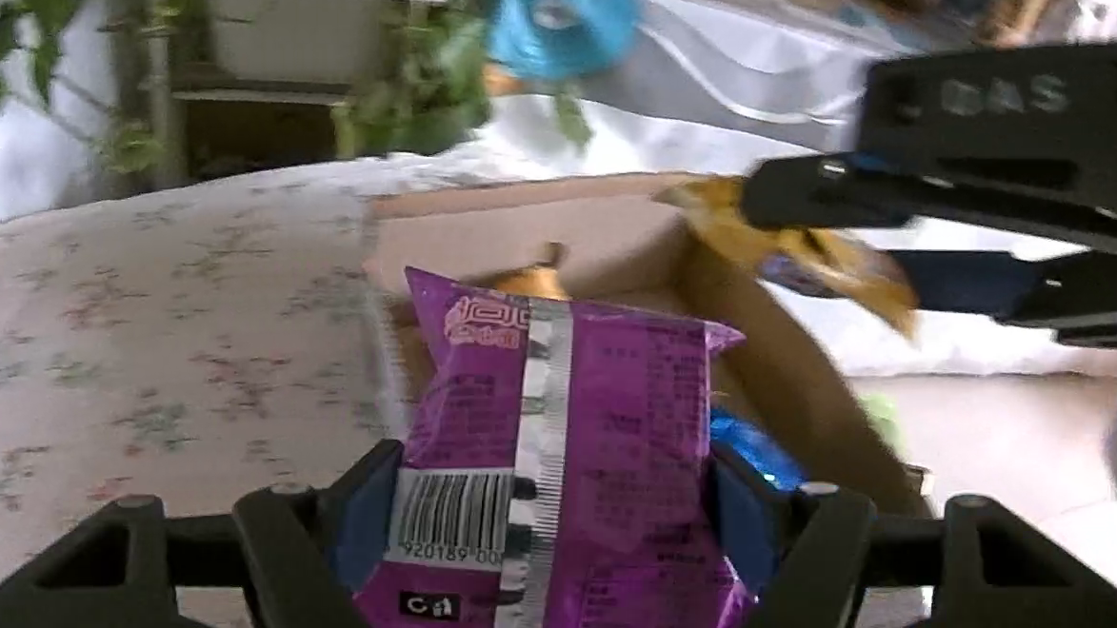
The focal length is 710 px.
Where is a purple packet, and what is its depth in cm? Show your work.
Pixel: (547, 513)
Edges: (402, 469), (706, 517)
Apparent size = √((706 − 402)² + (517 − 469)²) = 308 px
Real size ≈ 5.9 cm
Distance = focal length × real size / apparent size = 710 × 5.9 / 308 = 13.6 cm
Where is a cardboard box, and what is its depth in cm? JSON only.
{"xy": [631, 251], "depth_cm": 38.8}
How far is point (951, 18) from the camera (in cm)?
71.5
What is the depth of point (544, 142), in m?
0.550
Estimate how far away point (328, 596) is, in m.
0.071
